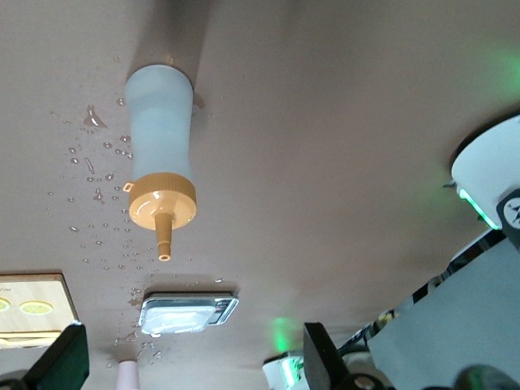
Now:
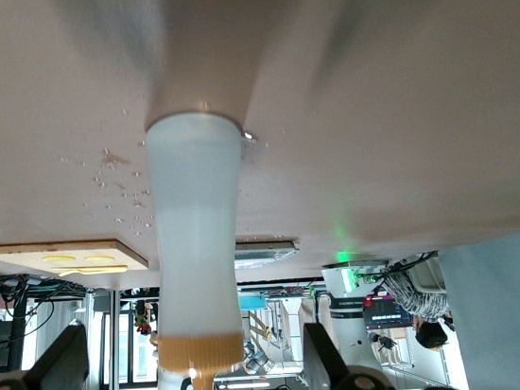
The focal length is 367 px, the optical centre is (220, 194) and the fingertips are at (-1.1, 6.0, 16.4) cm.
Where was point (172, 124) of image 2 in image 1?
[147, 70]
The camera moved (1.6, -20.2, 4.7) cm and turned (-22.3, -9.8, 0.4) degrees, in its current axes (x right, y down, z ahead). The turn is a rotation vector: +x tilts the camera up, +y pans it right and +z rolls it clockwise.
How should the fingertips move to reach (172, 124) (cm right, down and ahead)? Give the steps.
In image 1: (147, 70)
Lens distortion: small
Without the rotation = (147, 70) rotated by (22.3, 9.8, -0.4) degrees = (200, -119)
Parallax in y = -119 - 124 = -243 px
Pixels from centre = -119 - 194 = -313 px
Depth = (focal length * move down - pixels from centre * move ahead) / parallax = (367 * (-20.2) - (-313) * 4.7) / (-243) = (-7413.4 - (-1471.1)) / (-243) = -5942.3 / (-243) = 24.5 cm
Right of the camera = (x - centre x) * depth / focal length = (172 - 220) * 24.5 / 367 = -3.2 cm
Down from the camera = (y - centre y) * depth / focal length = (124 - 194) * 24.5 / 367 = -4.7 cm
From the fingertips = (right, down, depth) - fingertips = (-3.2, -4.7, 24.5) - (-1.1, 6.0, 16.4) = (-2.1, -10.7, 8.1) cm
Between the fingers? no
